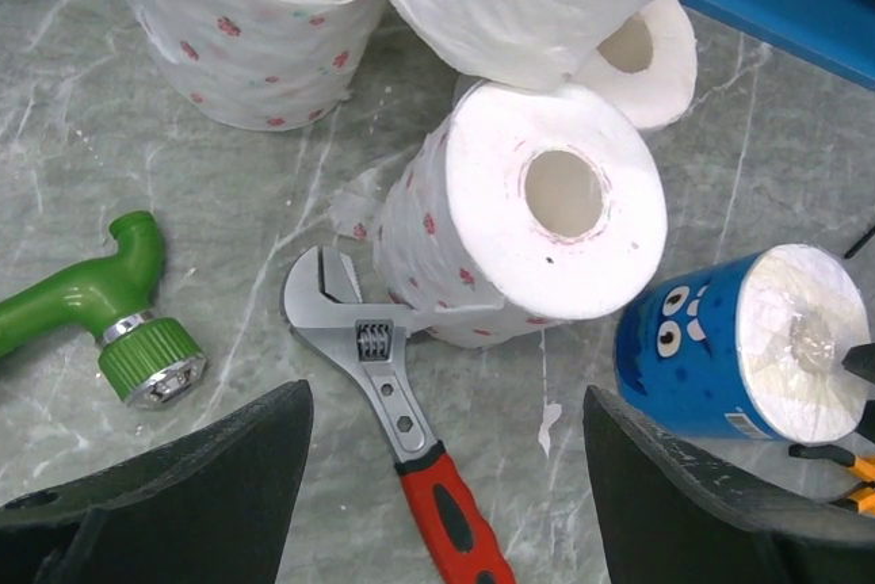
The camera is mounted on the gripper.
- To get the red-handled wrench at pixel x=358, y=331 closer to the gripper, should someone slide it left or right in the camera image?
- Right
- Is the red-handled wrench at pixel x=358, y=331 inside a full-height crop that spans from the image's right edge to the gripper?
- No
